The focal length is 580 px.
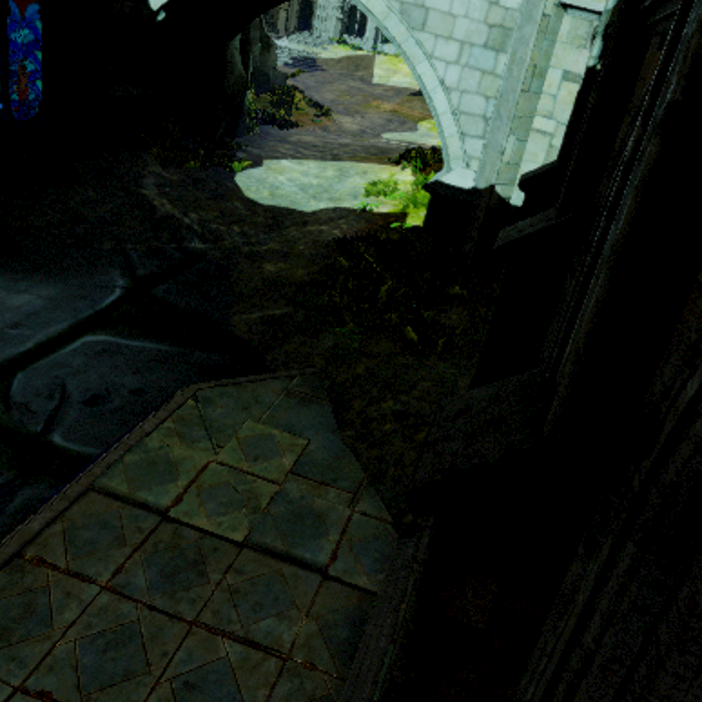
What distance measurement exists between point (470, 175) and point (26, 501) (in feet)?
29.1

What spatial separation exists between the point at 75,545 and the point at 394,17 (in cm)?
998

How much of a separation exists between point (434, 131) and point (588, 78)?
2146 centimetres

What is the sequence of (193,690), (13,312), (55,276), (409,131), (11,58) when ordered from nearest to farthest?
(193,690), (13,312), (55,276), (11,58), (409,131)

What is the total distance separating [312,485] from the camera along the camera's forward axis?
21.6 feet

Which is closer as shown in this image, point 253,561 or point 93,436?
point 253,561

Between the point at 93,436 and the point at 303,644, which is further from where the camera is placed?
the point at 93,436

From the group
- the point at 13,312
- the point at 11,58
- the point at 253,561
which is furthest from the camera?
the point at 11,58

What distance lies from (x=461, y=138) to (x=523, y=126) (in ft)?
4.36

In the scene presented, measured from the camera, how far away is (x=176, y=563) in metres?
5.65

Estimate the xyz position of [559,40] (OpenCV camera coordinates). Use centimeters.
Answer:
(384, -570, 952)

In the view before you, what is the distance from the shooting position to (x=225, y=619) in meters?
5.25

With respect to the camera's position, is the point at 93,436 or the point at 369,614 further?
the point at 93,436

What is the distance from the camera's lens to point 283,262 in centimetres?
1172

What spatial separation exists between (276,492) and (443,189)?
7092 mm

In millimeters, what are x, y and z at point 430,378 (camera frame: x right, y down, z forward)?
(1156, 327, 8041)

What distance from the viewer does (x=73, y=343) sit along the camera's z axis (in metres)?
8.65

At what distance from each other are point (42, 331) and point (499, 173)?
7.98 metres

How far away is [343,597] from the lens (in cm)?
556

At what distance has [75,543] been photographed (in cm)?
567

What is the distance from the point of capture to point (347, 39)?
46.1m

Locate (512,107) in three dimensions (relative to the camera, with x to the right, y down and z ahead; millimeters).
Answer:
(3014, -4521, 9918)

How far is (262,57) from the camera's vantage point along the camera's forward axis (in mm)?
24150
